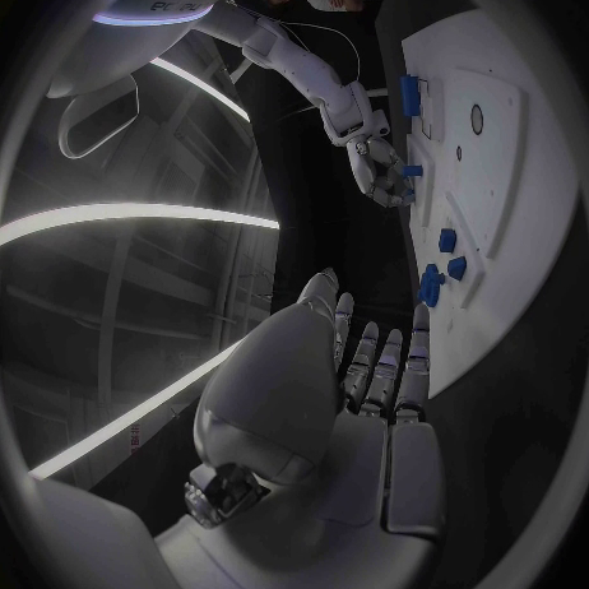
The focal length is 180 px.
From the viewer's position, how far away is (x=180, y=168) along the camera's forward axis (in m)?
1.79

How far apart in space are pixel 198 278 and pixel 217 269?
1.152 feet

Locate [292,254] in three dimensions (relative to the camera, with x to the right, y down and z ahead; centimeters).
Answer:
(-2.1, -34.9, 183.9)

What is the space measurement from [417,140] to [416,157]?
3.5 centimetres

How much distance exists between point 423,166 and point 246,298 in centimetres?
302.5

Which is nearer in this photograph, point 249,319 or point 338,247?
point 338,247

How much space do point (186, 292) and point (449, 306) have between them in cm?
253.0

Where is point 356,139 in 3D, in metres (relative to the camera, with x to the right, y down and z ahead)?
(0.112, -0.226, 0.252)

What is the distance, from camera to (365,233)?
1384 millimetres

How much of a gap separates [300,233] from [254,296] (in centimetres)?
170.7

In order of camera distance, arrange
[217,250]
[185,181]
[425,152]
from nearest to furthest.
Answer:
[425,152] < [185,181] < [217,250]

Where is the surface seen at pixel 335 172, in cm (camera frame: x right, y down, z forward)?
(34.4, -81.4, 127.2)

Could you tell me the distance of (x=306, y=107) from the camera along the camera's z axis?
3.346ft

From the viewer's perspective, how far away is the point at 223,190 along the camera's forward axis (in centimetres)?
245.7

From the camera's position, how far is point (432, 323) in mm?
230

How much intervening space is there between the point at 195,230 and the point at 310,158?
1733mm

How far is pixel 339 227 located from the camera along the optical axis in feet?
5.02

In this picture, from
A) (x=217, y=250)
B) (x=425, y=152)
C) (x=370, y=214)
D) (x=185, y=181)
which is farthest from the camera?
(x=217, y=250)

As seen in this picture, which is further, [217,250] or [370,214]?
[217,250]

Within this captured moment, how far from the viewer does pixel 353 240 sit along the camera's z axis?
57.07 inches

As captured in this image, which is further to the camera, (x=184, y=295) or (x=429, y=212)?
(x=184, y=295)

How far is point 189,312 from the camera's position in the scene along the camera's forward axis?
6.933 feet

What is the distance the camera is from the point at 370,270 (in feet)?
4.37
